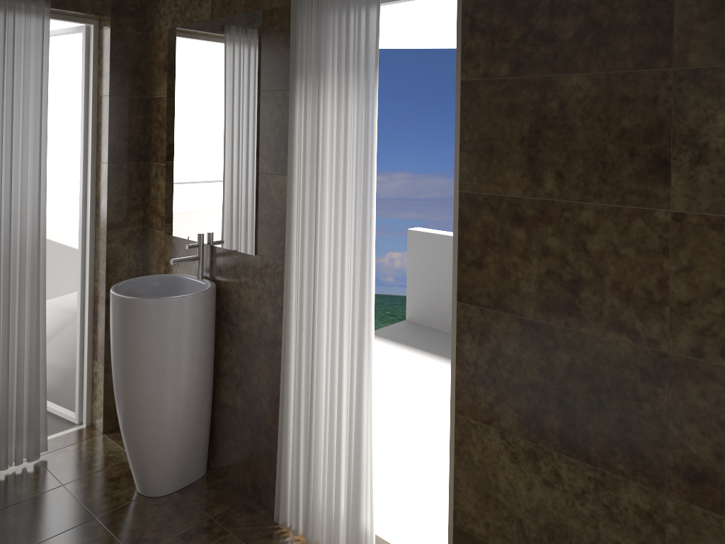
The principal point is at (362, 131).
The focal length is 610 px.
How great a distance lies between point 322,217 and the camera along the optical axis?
235 cm

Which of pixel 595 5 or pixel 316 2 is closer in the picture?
pixel 595 5

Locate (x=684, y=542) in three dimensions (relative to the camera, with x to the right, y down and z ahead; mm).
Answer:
(795, 1012, 1507)

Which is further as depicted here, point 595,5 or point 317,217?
point 317,217

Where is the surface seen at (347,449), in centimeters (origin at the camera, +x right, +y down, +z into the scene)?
(-6, 116, 224)

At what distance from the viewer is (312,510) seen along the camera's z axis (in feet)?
7.67

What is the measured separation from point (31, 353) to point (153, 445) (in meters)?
0.80

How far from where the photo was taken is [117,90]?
3267 mm

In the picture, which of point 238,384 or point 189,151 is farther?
point 189,151

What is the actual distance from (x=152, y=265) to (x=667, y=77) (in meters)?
2.72

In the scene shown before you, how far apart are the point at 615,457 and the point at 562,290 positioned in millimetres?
442

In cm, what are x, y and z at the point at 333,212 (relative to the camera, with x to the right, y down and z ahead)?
(-11, 31, 233)

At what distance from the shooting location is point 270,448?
102 inches

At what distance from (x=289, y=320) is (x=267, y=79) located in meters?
1.01

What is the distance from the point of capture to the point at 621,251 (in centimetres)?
162

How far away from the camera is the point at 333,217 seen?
2.33m

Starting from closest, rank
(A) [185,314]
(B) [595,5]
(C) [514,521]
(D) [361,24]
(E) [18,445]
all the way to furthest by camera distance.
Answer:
(B) [595,5] < (C) [514,521] < (D) [361,24] < (A) [185,314] < (E) [18,445]

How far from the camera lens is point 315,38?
2.39 metres

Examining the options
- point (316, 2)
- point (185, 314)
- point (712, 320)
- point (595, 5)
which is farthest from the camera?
point (185, 314)

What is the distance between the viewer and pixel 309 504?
7.70 feet

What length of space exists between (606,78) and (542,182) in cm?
34

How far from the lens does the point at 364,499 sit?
2.20 m

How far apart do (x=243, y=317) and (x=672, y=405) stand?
5.86 ft
